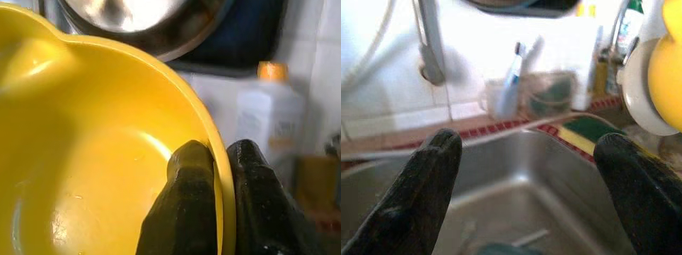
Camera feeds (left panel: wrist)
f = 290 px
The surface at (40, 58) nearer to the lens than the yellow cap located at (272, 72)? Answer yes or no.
Yes.
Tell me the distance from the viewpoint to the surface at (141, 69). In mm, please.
97 millimetres.
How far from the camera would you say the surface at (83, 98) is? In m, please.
0.131 metres.
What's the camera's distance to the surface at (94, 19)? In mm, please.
386 millimetres.
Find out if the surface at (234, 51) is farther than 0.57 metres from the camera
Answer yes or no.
No.
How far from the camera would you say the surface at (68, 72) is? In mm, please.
123 millimetres.
